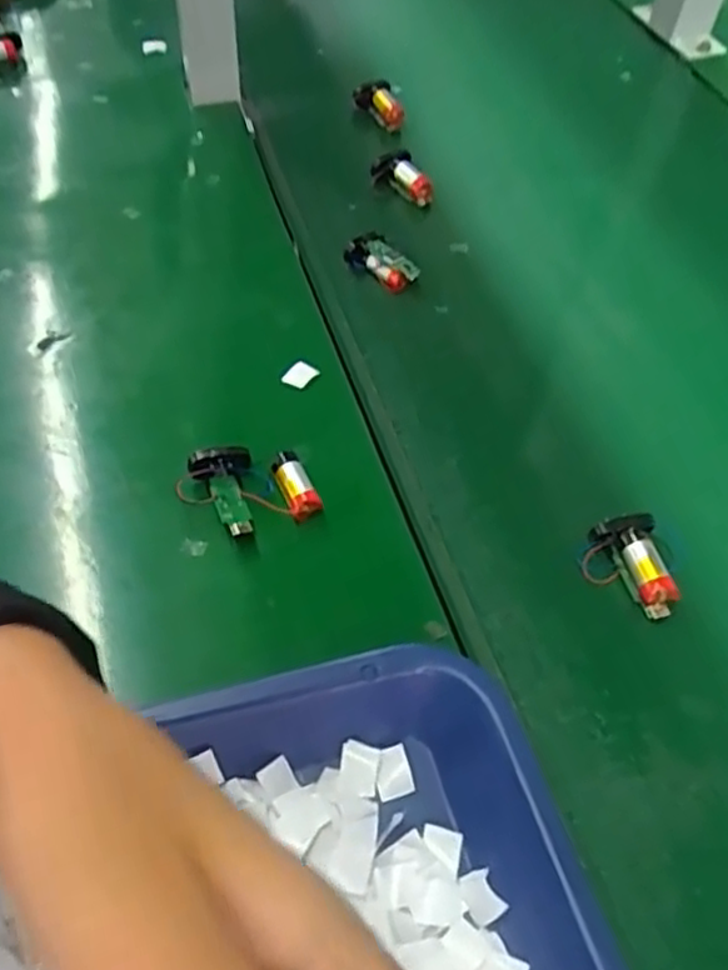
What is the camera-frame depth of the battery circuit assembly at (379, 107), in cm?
65.0
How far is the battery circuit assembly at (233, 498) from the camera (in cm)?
41.2
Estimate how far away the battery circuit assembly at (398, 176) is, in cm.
59.7
